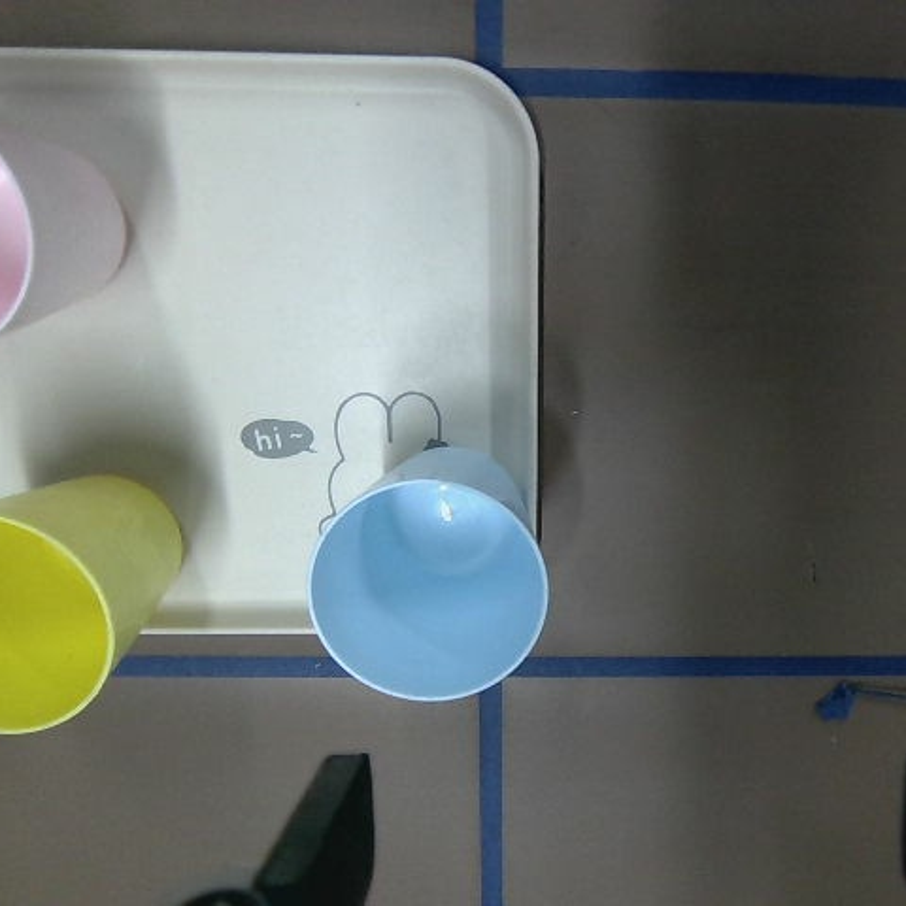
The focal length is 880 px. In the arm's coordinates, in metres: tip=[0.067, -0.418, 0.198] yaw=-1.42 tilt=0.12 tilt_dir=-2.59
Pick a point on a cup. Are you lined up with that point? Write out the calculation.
Cup: at (76, 557)
Going straight down, the gripper lands at: (588, 485)
Offset right in the image: about -0.163 m
Offset up in the image: about 0.006 m, after correcting for the viewing angle (in raw pixels, the point is below the landing spot)
Image right, in the arm's axes = (cos(yaw), sin(yaw)) = (cos(-1.42), sin(-1.42)) = (0.150, -0.989)
Image up, in the arm's axes = (-sin(yaw), cos(yaw)) = (0.989, 0.150)
Move = offset right * image right + offset up * image up = -0.163 * (0.150, -0.989) + 0.006 * (0.989, 0.150) = (-0.019, 0.162) m
Target = tip + move = (0.067, -0.418) + (-0.019, 0.162) = (0.048, -0.256) m
Length of the move = sqrt((-0.019)^2 + 0.162^2) = 0.163 m
Lined up (within 0.02 m)? 0.163 >= 0.02, so no
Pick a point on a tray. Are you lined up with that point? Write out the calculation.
Tray: at (316, 310)
Going straight down, the gripper lands at: (588, 485)
Offset right in the image: about -0.104 m
Offset up in the image: about 0.074 m
Image right, in the arm's axes = (cos(yaw), sin(yaw)) = (cos(-1.42), sin(-1.42)) = (0.150, -0.989)
Image up, in the arm's axes = (-sin(yaw), cos(yaw)) = (0.989, 0.150)
Move = offset right * image right + offset up * image up = -0.104 * (0.150, -0.989) + 0.074 * (0.989, 0.150) = (0.058, 0.114) m
Target = tip + move = (0.067, -0.418) + (0.058, 0.114) = (0.125, -0.304) m
Length of the move = sqrt(0.058^2 + 0.114^2) = 0.128 m
Lined up (within 0.02 m)? 0.128 >= 0.02, so no
